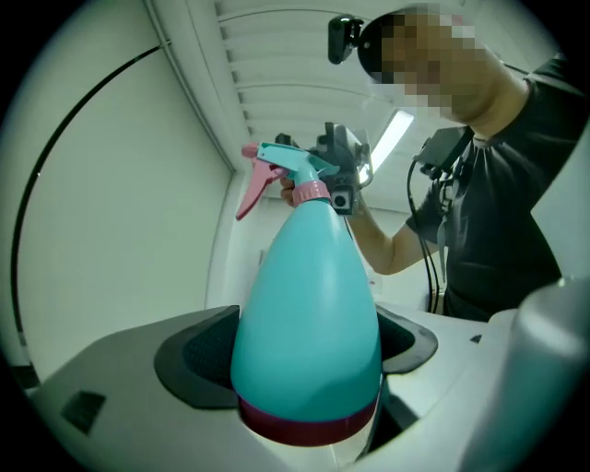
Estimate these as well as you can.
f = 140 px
Q1. How much farther away does the surface at column 212, row 181 sit than the surface at column 200, row 152? Report lengths in millimetres. Answer in a sentence.
A1. Relative to the camera, the surface at column 212, row 181 is deeper than the surface at column 200, row 152 by 301 millimeters.

Q2. Which object has the greater depth, the surface at column 195, row 288 or the surface at column 318, row 341? Answer in a sentence.
A2. Between the surface at column 318, row 341 and the surface at column 195, row 288, the one that lies farther from the camera is the surface at column 195, row 288.

Q3. I want to know how far the surface at column 342, row 280 is from the surface at column 406, row 295. Report lengths in millimetres. Answer in a sentence.
A3. The surface at column 342, row 280 and the surface at column 406, row 295 are 3136 millimeters apart.

Q4. The surface at column 406, row 295 or the surface at column 342, row 280: which one is farther away from the camera? Answer in a sentence.
A4. Of the surface at column 406, row 295 and the surface at column 342, row 280, the camera is farther from the surface at column 406, row 295.

Q5. Find the depth of the surface at column 261, row 341. Report lengths in millimetres. Answer in a sentence.
A5. The z-distance from the camera to the surface at column 261, row 341 is 64 millimeters.

Q6. Not the pixel distance, the real one: how far is the surface at column 200, row 152 from the surface at column 212, row 181? Report lengths in millimetres. Answer in a sentence.
A6. A straight line from the surface at column 200, row 152 to the surface at column 212, row 181 would be 366 millimeters long.

